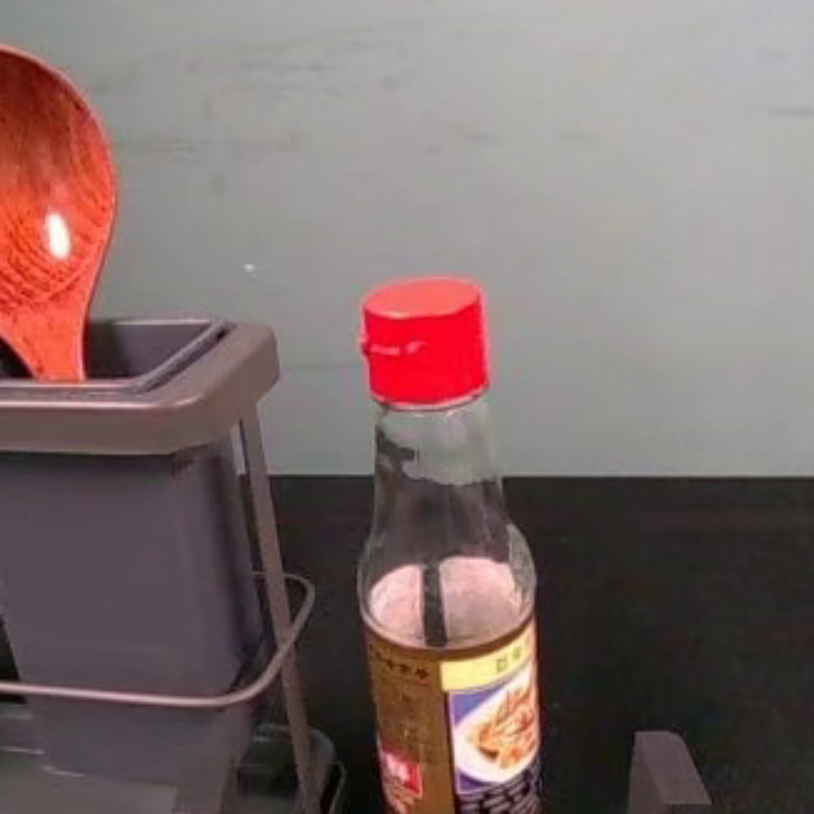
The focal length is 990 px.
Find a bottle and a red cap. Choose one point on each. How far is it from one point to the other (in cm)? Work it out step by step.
Bottle: at (445, 568), depth: about 24.9 cm
Red cap: at (423, 340), depth: about 22.4 cm
Offset in the image plane: about 5.6 cm
Depth offset = 24.9 - 22.4 = 2.5 cm
Straight-line distance = sqrt(offset in the image plane^2 + depth offset^2) = sqrt(5.6^2 + 2.5^2) = 6.1 cm
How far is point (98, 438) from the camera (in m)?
0.215
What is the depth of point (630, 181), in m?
0.741
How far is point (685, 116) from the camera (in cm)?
71.6
